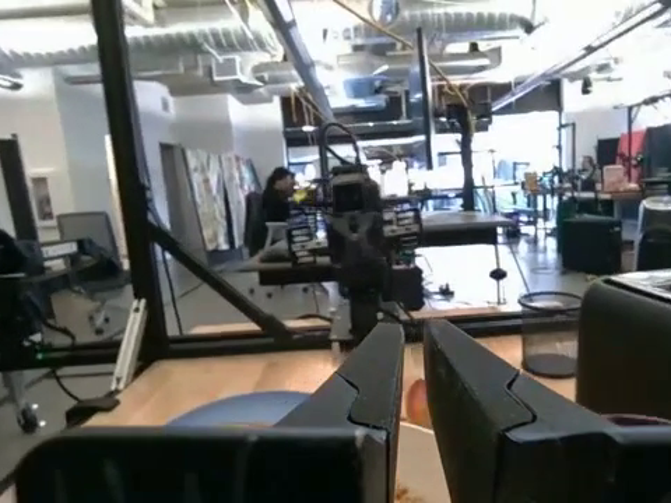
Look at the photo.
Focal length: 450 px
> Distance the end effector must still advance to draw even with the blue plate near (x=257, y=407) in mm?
307 mm
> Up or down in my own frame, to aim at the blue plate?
Down
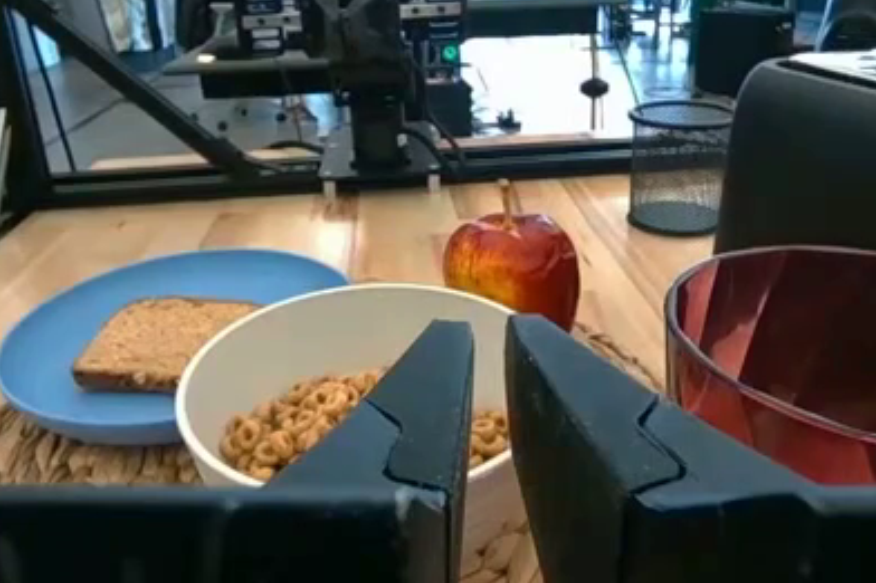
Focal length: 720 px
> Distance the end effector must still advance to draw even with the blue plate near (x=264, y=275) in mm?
345 mm
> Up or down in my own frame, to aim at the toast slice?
Down
